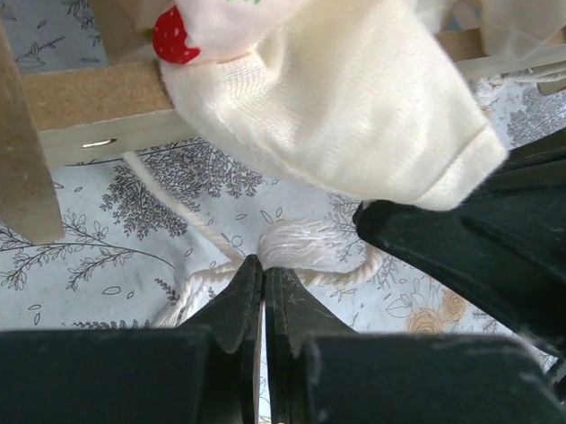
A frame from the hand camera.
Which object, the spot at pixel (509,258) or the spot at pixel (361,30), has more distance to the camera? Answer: The spot at pixel (509,258)
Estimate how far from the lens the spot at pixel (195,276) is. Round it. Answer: 21cm
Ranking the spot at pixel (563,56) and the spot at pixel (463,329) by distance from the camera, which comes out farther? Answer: The spot at pixel (463,329)
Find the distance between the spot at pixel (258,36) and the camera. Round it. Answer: 9cm
